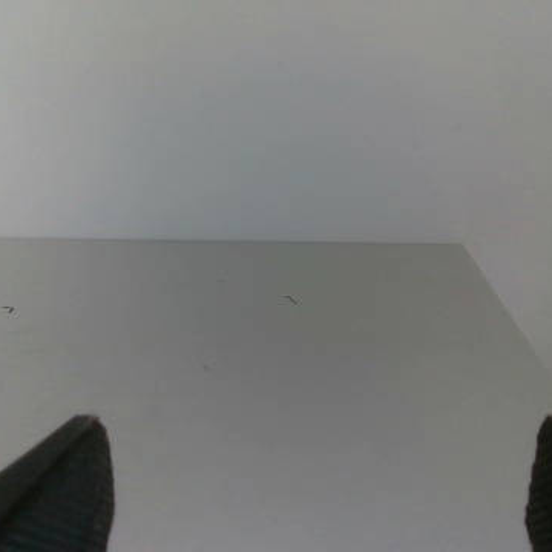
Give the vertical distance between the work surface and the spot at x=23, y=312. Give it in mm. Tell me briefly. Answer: It's 0 mm up.
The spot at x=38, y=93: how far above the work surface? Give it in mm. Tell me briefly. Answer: It's 138 mm up.
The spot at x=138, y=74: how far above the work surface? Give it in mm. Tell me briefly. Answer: It's 156 mm up.
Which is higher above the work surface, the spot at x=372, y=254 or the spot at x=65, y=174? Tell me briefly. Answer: It's the spot at x=65, y=174.
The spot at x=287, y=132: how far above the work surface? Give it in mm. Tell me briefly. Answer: Its height is 109 mm.
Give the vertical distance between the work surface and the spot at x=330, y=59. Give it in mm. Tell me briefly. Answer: It's 172 mm up.
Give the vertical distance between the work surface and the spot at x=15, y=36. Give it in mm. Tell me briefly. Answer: It's 185 mm up.
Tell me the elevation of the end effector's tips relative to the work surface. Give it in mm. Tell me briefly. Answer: I'd estimate 172 mm.
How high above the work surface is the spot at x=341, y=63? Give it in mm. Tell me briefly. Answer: Its height is 169 mm.
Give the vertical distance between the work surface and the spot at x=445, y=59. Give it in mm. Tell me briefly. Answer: It's 174 mm up.
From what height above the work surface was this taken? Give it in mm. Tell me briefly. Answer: It's 251 mm up.
